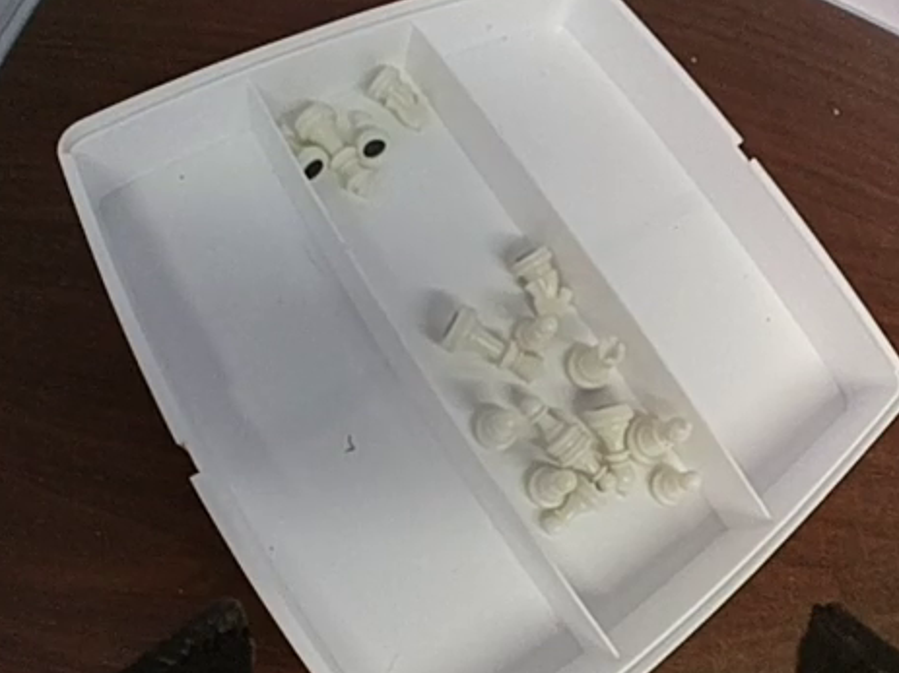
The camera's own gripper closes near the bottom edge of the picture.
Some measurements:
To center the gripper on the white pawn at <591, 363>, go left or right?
Right.
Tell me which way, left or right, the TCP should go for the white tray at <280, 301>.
Left.
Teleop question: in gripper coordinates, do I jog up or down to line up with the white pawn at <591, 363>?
Down.
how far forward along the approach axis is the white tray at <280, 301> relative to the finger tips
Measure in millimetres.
157 millimetres.
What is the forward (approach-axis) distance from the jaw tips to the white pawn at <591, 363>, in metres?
0.160 metres.
